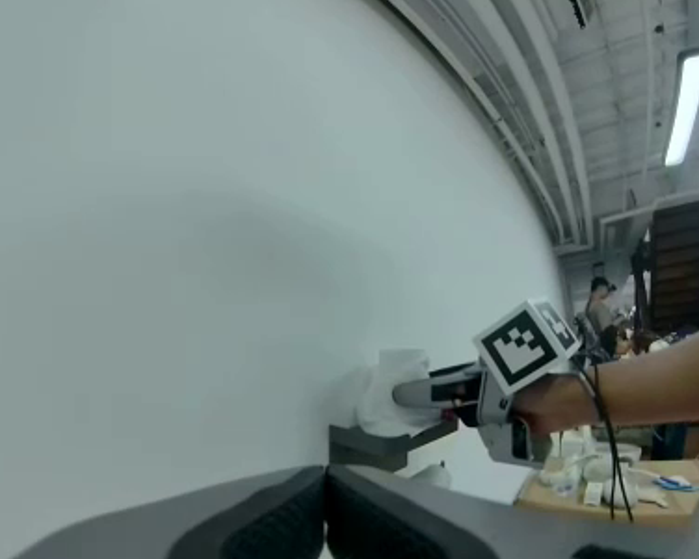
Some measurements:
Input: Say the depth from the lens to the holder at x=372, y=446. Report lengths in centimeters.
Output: 25.9 centimeters
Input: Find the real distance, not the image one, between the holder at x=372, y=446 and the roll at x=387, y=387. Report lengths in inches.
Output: 3.2 inches
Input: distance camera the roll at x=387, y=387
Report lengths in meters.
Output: 0.325 meters
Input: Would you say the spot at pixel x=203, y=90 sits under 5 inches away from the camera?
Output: no
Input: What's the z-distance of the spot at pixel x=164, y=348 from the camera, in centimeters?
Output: 20.6 centimeters
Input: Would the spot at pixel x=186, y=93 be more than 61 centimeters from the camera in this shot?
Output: no
